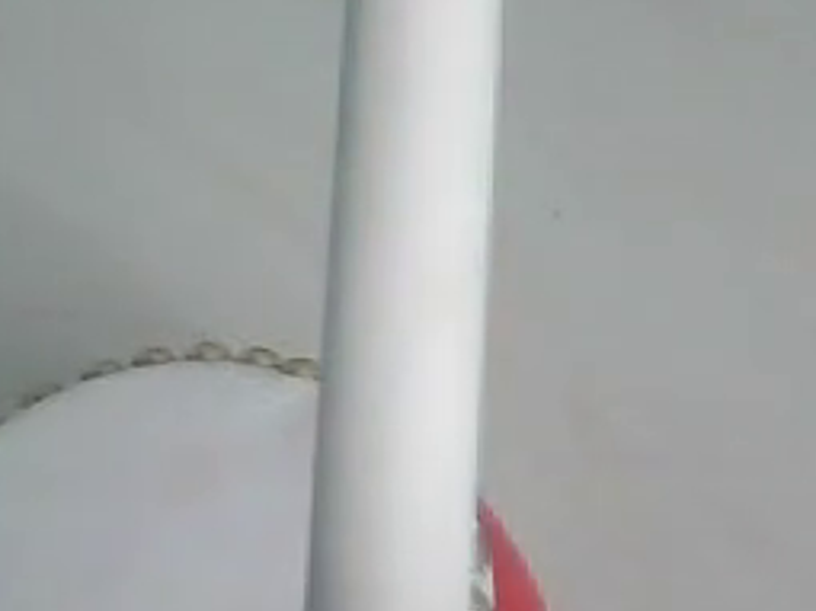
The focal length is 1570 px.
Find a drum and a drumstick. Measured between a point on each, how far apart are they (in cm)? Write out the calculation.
Drum: at (104, 561), depth ≈ 28.9 cm
Drumstick: at (404, 311), depth ≈ 11.0 cm
Difference in the image plane ≈ 6.4 cm
Depth difference = 28.9 - 11.0 = 17.9 cm
Distance = sqrt(difference in the image plane^2 + depth difference^2) = sqrt(6.4^2 + 17.9^2) = 19.0 cm
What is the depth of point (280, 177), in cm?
52.1
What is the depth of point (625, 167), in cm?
49.5
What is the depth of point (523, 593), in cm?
29.7
